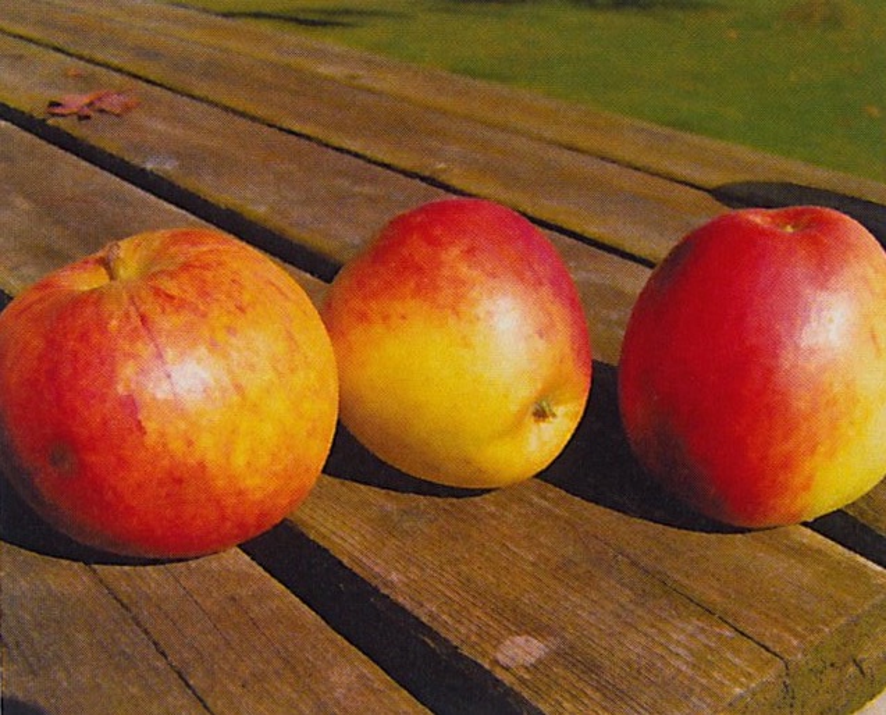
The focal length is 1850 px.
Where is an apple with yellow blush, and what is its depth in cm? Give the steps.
Position in the image: (459, 344)
Endpoints: (423, 205), (498, 486)
Apparent size = √((498 - 423)² + (486 - 205)²) = 291 px
True size ≈ 7.7 cm
Depth = focal length · true size / apparent size = 1850 · 7.7 / 291 = 49.0 cm
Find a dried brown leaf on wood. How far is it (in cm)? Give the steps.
Position in the image: (93, 103)
Endpoints: (46, 109), (138, 100)
Apparent size = √((138 - 46)² + (109 - 100)²) = 92 px
True size ≈ 3.9 cm
Depth = focal length · true size / apparent size = 1850 · 3.9 / 92 = 78.4 cm
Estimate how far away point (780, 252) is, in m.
0.481
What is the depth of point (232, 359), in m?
0.465
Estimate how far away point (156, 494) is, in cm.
46.2
